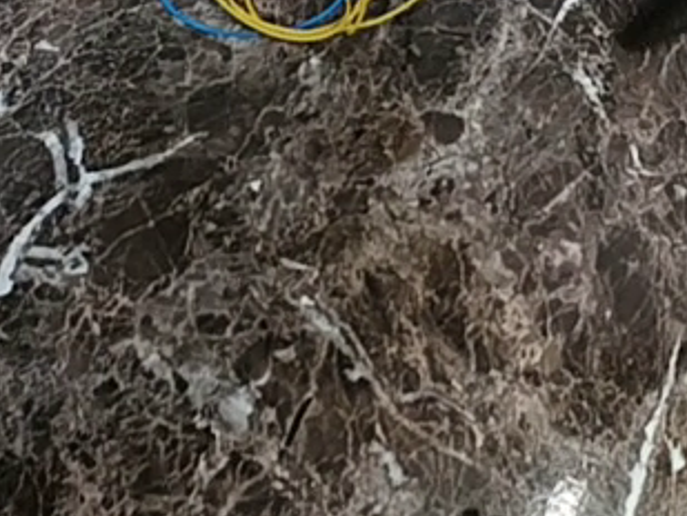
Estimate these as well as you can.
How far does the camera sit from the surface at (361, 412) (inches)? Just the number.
9.3

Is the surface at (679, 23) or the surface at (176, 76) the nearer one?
surface at (679, 23)

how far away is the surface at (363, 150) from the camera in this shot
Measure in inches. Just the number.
10.8

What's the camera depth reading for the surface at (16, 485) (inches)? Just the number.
8.0

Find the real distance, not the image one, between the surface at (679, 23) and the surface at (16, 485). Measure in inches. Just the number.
9.1

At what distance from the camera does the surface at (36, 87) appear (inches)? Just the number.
10.0

